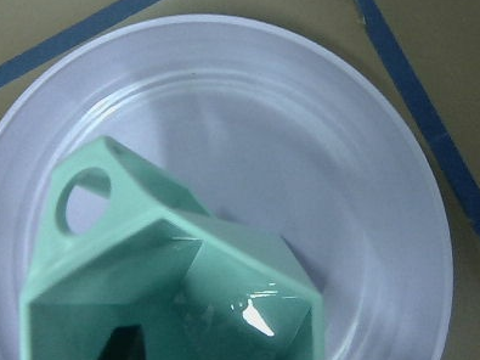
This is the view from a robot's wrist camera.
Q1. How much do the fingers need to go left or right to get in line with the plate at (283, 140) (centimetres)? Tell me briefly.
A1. 0.7 cm to the left, approximately.

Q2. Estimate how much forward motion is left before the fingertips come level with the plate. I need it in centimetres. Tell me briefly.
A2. Roughly 8.3 cm.

